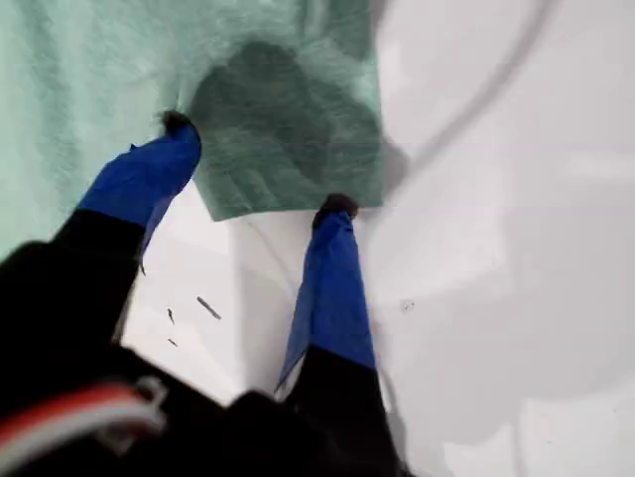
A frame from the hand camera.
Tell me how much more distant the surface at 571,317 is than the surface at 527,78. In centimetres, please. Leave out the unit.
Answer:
4.1
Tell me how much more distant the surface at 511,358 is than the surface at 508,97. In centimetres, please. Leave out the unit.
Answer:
5.4
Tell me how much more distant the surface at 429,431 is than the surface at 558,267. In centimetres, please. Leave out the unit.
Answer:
6.4
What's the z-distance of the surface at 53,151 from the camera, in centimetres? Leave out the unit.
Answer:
26.0
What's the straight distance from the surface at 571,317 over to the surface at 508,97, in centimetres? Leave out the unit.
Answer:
10.8
